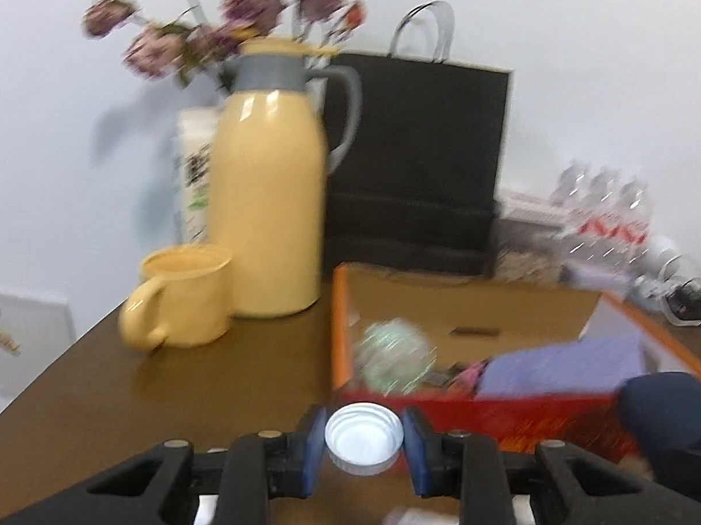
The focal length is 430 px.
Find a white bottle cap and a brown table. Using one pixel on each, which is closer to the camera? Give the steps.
White bottle cap: pixel (364, 438), depth ≈ 13.5 cm
Brown table: pixel (138, 386), depth ≈ 33.6 cm
Compare the depths: 13.5 < 33.6
Closer to the camera: white bottle cap
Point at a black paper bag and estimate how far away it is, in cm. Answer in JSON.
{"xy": [415, 167], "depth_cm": 56.3}
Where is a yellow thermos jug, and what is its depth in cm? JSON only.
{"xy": [271, 184], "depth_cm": 43.0}
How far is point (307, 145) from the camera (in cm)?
43.8
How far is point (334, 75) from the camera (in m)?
0.433
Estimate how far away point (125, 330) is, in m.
0.342
